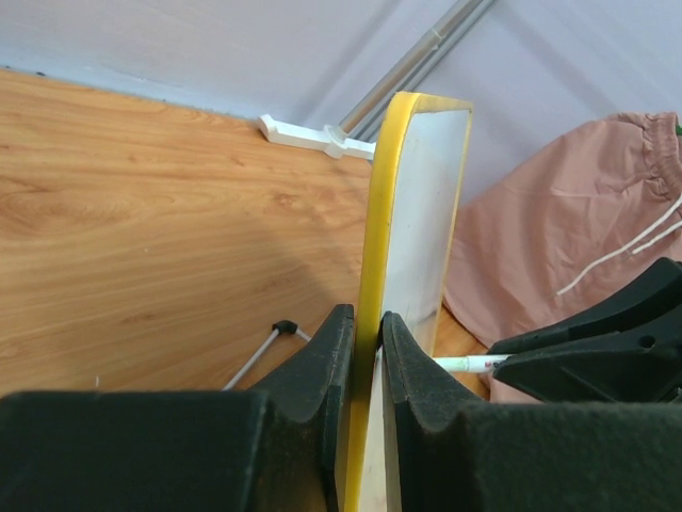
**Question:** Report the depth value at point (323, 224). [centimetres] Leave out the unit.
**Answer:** 61.3

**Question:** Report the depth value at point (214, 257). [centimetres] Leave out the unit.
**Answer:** 42.6

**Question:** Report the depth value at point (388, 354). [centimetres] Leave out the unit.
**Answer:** 10.2

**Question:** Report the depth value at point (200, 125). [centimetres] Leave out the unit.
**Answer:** 56.9

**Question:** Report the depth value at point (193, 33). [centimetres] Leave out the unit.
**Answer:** 52.7

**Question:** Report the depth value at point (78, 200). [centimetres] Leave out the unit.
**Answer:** 36.6

